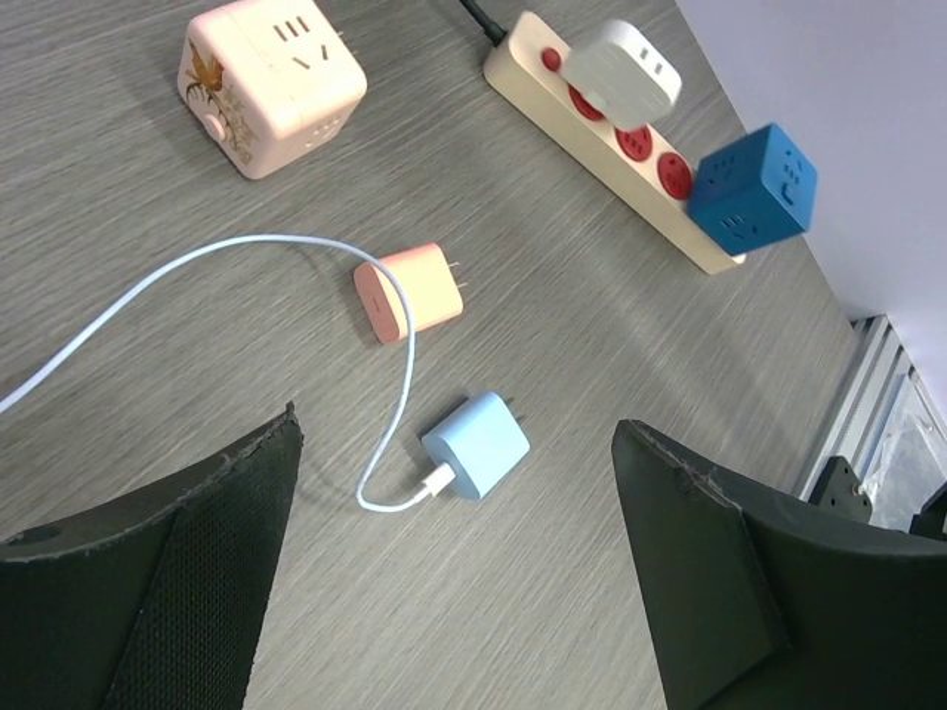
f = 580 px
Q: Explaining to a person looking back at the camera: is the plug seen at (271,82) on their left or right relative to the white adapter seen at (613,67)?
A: Right
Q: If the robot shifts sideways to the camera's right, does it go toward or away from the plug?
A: Away from
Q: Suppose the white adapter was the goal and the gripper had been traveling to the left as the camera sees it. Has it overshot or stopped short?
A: Overshot
